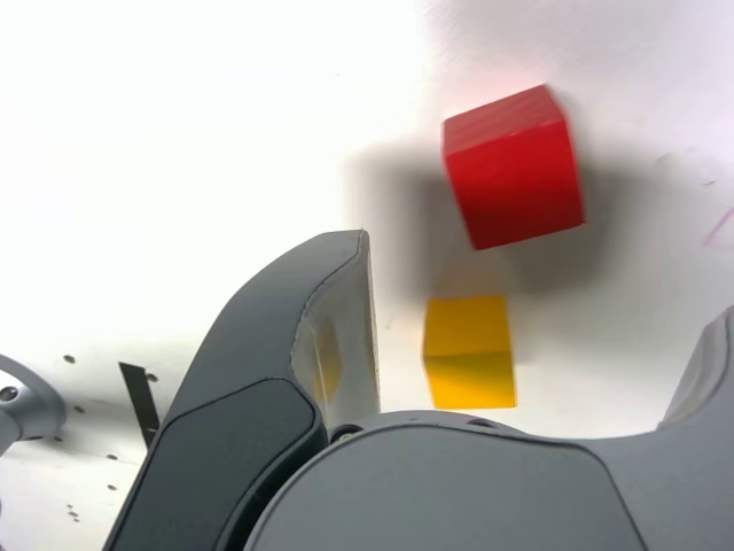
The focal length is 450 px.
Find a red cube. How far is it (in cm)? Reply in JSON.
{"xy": [508, 152], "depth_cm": 14.5}
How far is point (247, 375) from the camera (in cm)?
7.7
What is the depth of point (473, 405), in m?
0.219
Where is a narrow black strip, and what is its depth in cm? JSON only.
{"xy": [139, 389], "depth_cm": 33.5}
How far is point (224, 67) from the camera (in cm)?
18.3
